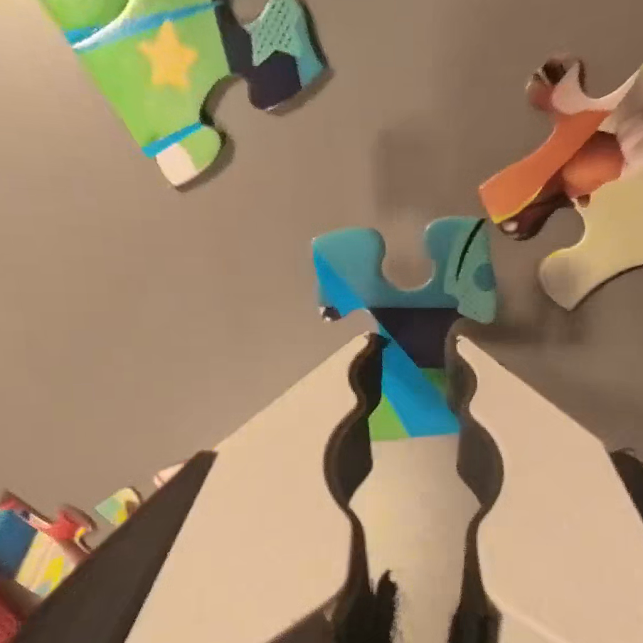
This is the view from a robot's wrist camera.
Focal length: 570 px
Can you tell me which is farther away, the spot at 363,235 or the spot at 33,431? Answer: The spot at 33,431
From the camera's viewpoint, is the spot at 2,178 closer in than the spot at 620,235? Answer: No
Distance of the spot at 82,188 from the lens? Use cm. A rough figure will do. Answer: Around 20 centimetres
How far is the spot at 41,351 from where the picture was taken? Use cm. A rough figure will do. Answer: Around 22 centimetres
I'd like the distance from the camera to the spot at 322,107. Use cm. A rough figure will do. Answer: Around 17 centimetres
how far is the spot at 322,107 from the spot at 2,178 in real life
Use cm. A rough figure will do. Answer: Around 11 centimetres
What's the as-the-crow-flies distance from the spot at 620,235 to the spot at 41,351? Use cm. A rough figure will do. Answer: Around 20 centimetres
